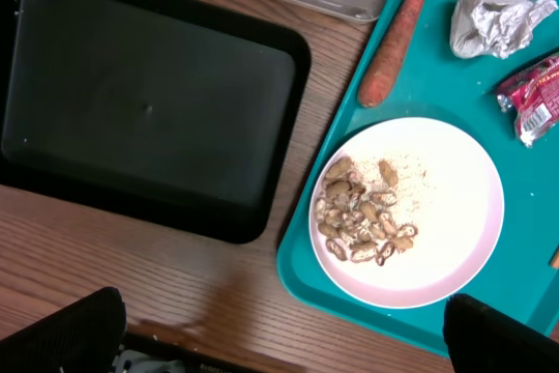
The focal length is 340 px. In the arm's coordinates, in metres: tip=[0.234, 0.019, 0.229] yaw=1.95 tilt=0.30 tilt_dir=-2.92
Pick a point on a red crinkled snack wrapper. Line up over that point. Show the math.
Red crinkled snack wrapper: pixel (548, 88)
Where the gripper would land: (272, 186)
Gap right in the image ≈ 0.241 m
Gap up in the image ≈ 0.092 m
Image right, in the arm's axes = (cos(yaw), sin(yaw)) = (cos(1.95), sin(1.95)) = (-0.370, 0.929)
Image up, in the arm's axes = (-sin(yaw), cos(yaw)) = (-0.929, -0.370)
Move = gap right × image right + gap up × image up = 0.241 × (-0.370, 0.929) + 0.092 × (-0.929, -0.370) = (-0.175, 0.190) m
Goal = tip + move = (0.234, 0.019) + (-0.175, 0.190) = (0.059, 0.209) m
Distance to move = √((-0.175)² + 0.190²) = 0.258 m
Lined up before the move (within 0.02 m)? 0.258 ≥ 0.02, so no
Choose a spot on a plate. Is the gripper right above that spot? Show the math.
Plate: pixel (448, 190)
Where the gripper would land: (272, 186)
Gap right in the image ≈ 0.171 m
Gap up in the image ≈ -0.003 m
Image right, in the arm's axes = (cos(yaw), sin(yaw)) = (cos(1.95), sin(1.95)) = (-0.370, 0.929)
Image up, in the arm's axes = (-sin(yaw), cos(yaw)) = (-0.929, -0.370)
Move = gap right × image right + gap up × image up = 0.171 × (-0.370, 0.929) + (-0.003) × (-0.929, -0.370) = (-0.060, 0.160) m
Goal = tip + move = (0.234, 0.019) + (-0.060, 0.160) = (0.174, 0.179) m
Distance to move = √((-0.060)² + 0.160²) = 0.171 m
Lined up (within 0.02 m)? 0.171 ≥ 0.02, so no
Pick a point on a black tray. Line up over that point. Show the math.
Black tray: pixel (129, 96)
Where the gripper would land: (272, 186)
Gap right in the image ≈ -0.131 m
Gap up in the image ≈ 0.080 m
Image right, in the arm's axes = (cos(yaw), sin(yaw)) = (cos(1.95), sin(1.95)) = (-0.370, 0.929)
Image up, in the arm's axes = (-sin(yaw), cos(yaw)) = (-0.929, -0.370)
Move = gap right × image right + gap up × image up = -0.131 × (-0.370, 0.929) + 0.080 × (-0.929, -0.370) = (-0.026, -0.151) m
Goal = tip + move = (0.234, 0.019) + (-0.026, -0.151) = (0.208, -0.132) m
Distance to move = √((-0.026)² + (-0.151)²) = 0.153 m
Lined up before the move (within 0.02 m)? 0.153 ≥ 0.02, so no
